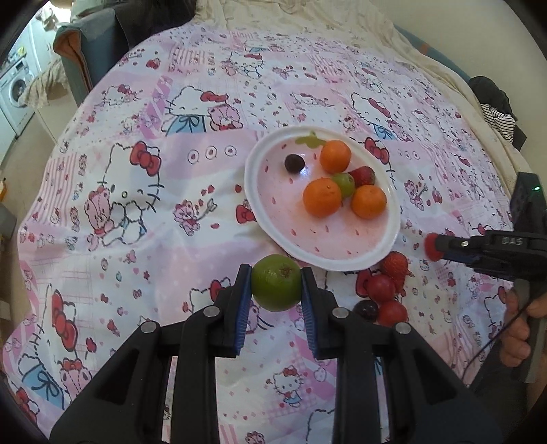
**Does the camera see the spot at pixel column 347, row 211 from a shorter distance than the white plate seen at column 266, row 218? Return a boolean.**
false

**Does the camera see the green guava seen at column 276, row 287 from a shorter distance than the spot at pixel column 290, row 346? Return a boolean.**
true

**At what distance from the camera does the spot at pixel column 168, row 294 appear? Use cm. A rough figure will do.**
Estimated at 16 cm.

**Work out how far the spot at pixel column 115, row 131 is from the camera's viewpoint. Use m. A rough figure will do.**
I'd say 0.20 m.

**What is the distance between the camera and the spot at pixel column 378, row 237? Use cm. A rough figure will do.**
I'd say 23 cm.

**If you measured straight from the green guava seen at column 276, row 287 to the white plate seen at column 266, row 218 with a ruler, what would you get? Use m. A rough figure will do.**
Estimated: 0.10 m.

